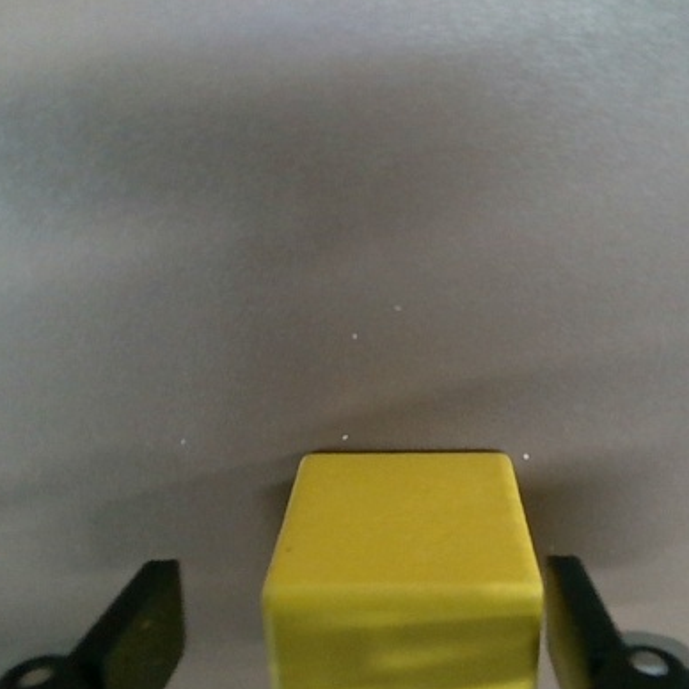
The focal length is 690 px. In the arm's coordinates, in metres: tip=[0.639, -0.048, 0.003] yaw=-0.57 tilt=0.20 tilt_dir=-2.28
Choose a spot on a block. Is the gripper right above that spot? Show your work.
Block: pixel (400, 581)
Where the gripper would land: (364, 577)
Offset right in the picture ≈ 0.010 m
Offset up in the picture ≈ 0.021 m
Picture right, in the arm's axes = (cos(yaw), sin(yaw)) = (cos(-0.57), sin(-0.57)) = (0.842, -0.540)
Picture up, in the arm's axes = (-sin(yaw), cos(yaw)) = (0.540, 0.842)
Move = offset right × picture right + offset up × picture up = 0.010 × (0.842, -0.540) + 0.021 × (0.540, 0.842) = (0.020, 0.012) m
Goal = tip + move = (0.639, -0.048) + (0.020, 0.012) = (0.659, -0.036) m
Distance to move = √(0.020² + 0.012²) = 0.023 m
Lined up (within 0.02 m)? 0.023 ≥ 0.02, so no
